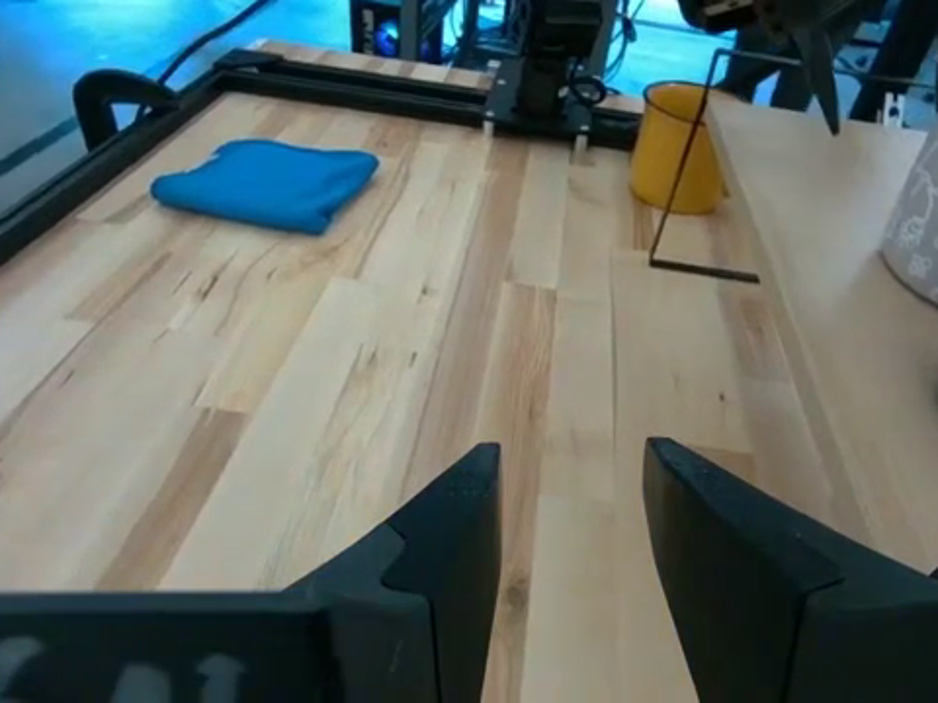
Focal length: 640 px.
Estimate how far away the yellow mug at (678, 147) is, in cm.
62.5
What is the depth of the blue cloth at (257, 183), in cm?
54.8
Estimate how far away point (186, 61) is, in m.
2.877
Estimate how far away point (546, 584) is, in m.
0.325
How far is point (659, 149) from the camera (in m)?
0.610
